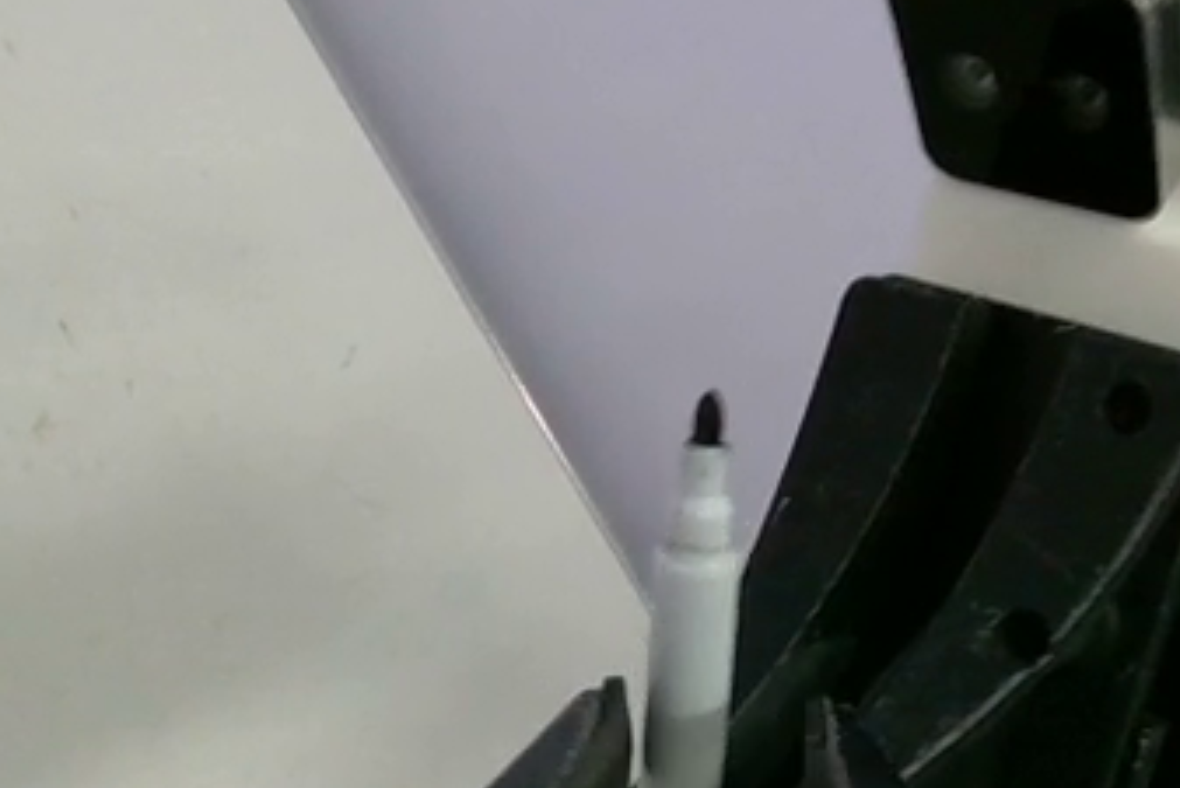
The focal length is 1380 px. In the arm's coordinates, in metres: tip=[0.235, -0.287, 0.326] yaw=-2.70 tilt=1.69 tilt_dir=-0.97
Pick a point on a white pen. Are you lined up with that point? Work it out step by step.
White pen: pixel (695, 569)
Where the gripper would land, going straight down: (716, 725)
Offset right in the image ~ -0.016 m
Offset up in the image ~ 0.004 m
Image right, in the arm's axes = (cos(yaw), sin(yaw)) = (cos(-2.70), sin(-2.70)) = (-0.904, -0.427)
Image up, in the arm's axes = (-sin(yaw), cos(yaw)) = (0.427, -0.904)
Move = offset right * image right + offset up * image up = -0.016 * (-0.904, -0.427) + 0.004 * (0.427, -0.904) = (0.016, 0.003) m
Goal = tip + move = (0.235, -0.287) + (0.016, 0.003) = (0.251, -0.284) m
Length of the move = sqrt(0.016**2 + 0.003**2) = 0.016 m
Lined up (within 0.02 m)? 0.016 < 0.02, so yes
